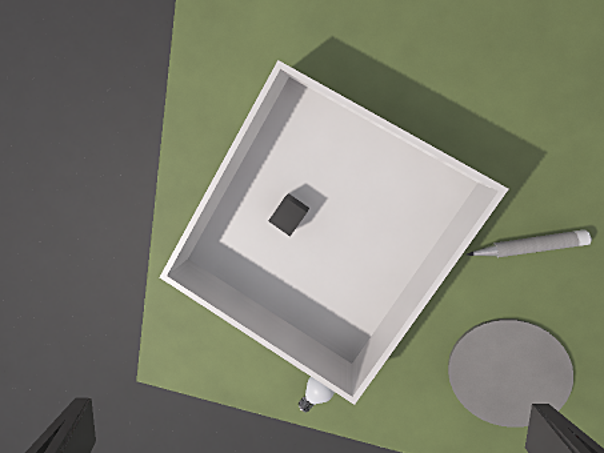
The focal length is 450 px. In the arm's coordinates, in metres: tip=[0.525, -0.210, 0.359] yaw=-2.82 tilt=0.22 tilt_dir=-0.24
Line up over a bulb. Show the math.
Bulb: at (315, 395)
Going straight down, the gripper lands at: (337, 207)
Offset right in the image ≈ -0.017 m
Offset up in the image ≈ -0.164 m
Image right, in the arm's axes = (cos(yaw), sin(yaw)) = (cos(-2.82), sin(-2.82)) = (-0.949, -0.316)
Image up, in the arm's axes = (-sin(yaw), cos(yaw)) = (0.316, -0.949)
Move = offset right * image right + offset up * image up = -0.017 * (-0.949, -0.316) + (-0.164) * (0.316, -0.949) = (-0.036, 0.161) m
Target = tip + move = (0.525, -0.210) + (-0.036, 0.161) = (0.489, -0.049) m
Distance to move = sqrt((-0.036)^2 + 0.161^2) = 0.165 m
Lined up before moving (within 0.02 m)? 0.165 >= 0.02, so no
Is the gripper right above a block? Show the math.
Block: at (288, 215)
Going straight down, the gripper lands at: (337, 207)
Offset right in the image ≈ -0.040 m
Offset up in the image ≈ -0.003 m
Image right, in the arm's axes = (cos(yaw), sin(yaw)) = (cos(-2.82), sin(-2.82)) = (-0.949, -0.316)
Image up, in the arm's axes = (-sin(yaw), cos(yaw)) = (0.316, -0.949)
Move = offset right * image right + offset up * image up = -0.040 * (-0.949, -0.316) + (-0.003) * (0.316, -0.949) = (0.037, 0.015) m
Target = tip + move = (0.525, -0.210) + (0.037, 0.015) = (0.562, -0.195) m
Distance to move = sqrt(0.037^2 + 0.015^2) = 0.040 m
Lined up (within 0.02 m)? 0.040 >= 0.02, so no
